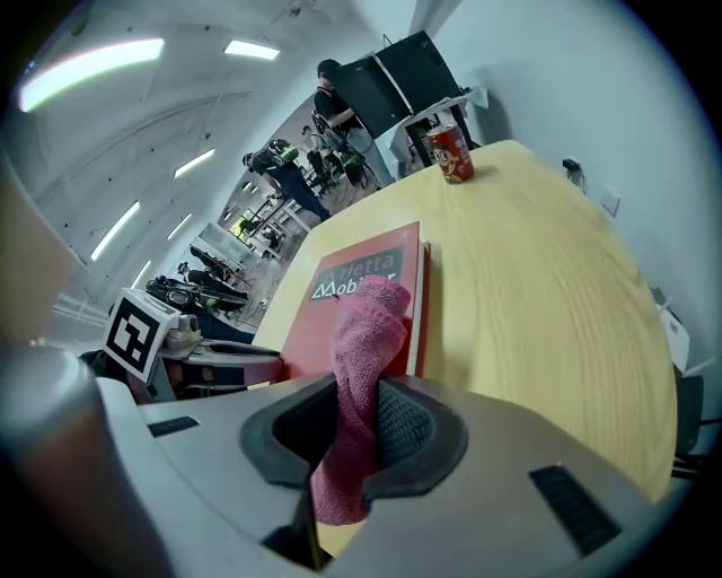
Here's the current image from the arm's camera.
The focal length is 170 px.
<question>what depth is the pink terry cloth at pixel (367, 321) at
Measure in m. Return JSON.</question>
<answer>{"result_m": 0.10}</answer>
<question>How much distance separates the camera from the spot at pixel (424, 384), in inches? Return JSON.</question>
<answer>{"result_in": 3}</answer>
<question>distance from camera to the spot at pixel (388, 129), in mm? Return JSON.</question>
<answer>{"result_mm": 796}</answer>
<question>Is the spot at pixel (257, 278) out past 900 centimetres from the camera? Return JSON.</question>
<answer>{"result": false}</answer>
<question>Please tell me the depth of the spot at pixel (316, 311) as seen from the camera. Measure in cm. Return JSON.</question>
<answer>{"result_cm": 21}</answer>
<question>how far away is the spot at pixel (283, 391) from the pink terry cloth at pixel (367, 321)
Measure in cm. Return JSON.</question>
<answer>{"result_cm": 6}</answer>
